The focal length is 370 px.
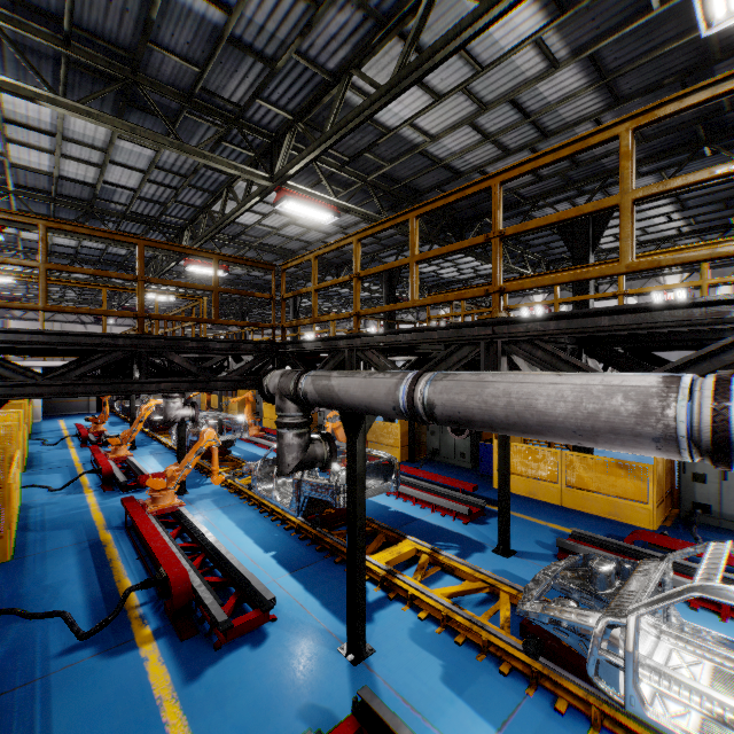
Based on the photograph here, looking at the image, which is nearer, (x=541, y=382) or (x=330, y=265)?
(x=541, y=382)

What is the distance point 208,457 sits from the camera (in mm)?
14125

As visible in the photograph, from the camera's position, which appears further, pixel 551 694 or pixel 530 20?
pixel 530 20

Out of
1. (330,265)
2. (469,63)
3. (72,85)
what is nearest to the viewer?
(469,63)

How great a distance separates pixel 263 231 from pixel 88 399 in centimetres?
2545

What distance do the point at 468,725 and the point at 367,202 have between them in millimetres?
12221

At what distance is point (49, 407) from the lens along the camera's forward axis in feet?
93.7

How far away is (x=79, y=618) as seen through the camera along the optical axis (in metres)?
5.48

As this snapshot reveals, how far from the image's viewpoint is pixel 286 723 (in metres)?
3.88

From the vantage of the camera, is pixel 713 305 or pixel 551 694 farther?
pixel 551 694

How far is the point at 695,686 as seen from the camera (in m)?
3.78

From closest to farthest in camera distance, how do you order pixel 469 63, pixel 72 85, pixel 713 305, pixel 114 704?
pixel 713 305
pixel 114 704
pixel 469 63
pixel 72 85

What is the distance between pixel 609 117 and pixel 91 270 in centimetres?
1027

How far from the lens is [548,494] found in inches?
402

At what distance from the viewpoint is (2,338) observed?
404cm

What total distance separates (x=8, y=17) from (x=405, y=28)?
20.1ft

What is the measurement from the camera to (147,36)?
19.5ft

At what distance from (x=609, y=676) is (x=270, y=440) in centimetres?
1556

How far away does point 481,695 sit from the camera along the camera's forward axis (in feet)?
13.8

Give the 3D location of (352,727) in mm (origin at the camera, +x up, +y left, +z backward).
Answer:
(-3542, 141, -3604)

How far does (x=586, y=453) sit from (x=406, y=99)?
9974 mm

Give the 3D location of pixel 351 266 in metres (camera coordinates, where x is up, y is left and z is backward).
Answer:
(5.42, 0.84, -19.83)

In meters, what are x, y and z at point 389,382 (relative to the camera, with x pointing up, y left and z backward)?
(-0.15, -0.22, -3.58)
